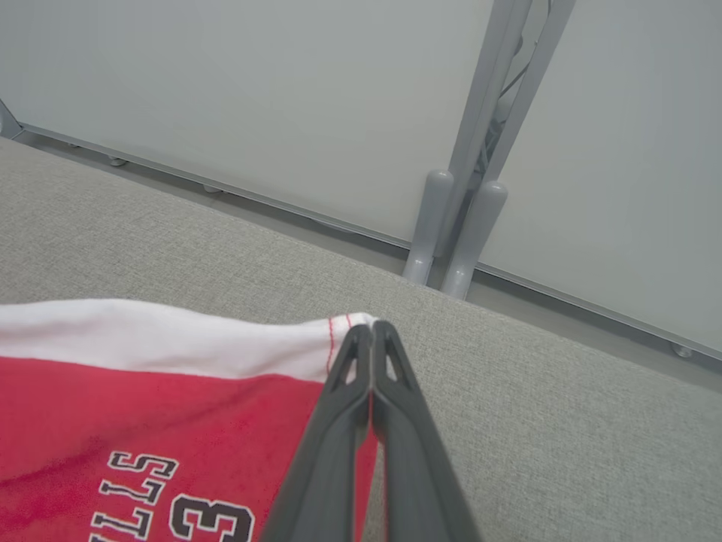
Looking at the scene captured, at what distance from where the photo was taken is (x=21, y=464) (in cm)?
15.8

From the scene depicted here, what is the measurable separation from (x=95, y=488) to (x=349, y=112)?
0.50m

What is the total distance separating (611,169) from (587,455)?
0.38 metres

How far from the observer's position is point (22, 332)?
7.38 inches

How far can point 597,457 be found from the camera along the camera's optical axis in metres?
0.18

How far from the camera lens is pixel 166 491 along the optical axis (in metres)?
0.16

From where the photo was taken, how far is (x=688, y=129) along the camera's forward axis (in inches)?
14.80

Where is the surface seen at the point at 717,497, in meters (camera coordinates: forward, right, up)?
(0.169, 0.179, -0.114)

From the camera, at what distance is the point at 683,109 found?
14.47 inches

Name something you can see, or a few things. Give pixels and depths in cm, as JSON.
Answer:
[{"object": "garment", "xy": [71, 422], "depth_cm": 16.9}]

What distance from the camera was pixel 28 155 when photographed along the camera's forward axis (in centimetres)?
33.6

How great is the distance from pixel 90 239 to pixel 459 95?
15.93 inches

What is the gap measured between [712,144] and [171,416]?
1.751ft

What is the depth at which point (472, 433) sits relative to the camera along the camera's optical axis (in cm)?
18.6

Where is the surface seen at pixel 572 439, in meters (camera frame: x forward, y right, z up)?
(0.186, 0.111, -0.089)

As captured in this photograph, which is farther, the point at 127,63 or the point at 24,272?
the point at 127,63

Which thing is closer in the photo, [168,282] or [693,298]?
[168,282]

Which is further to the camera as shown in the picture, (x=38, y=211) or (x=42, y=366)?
(x=38, y=211)
